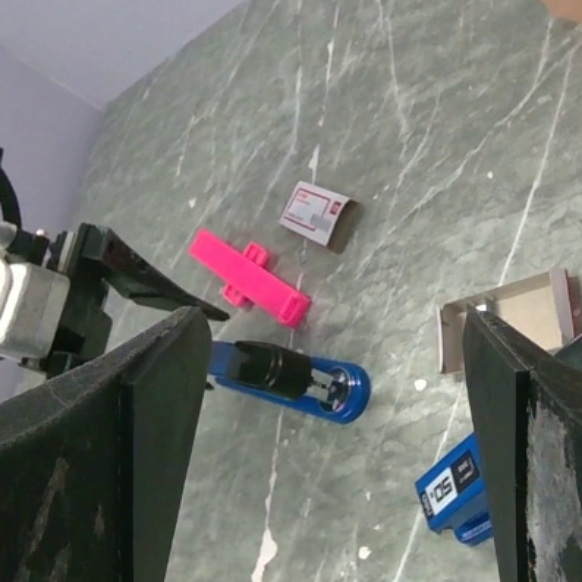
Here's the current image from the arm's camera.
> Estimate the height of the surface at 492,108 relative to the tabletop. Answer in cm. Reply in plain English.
Its height is 0.0 cm.
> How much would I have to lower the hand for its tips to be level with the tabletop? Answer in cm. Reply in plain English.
The drop is 18.5 cm.
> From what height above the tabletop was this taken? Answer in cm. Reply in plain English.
The camera is at 28.5 cm.
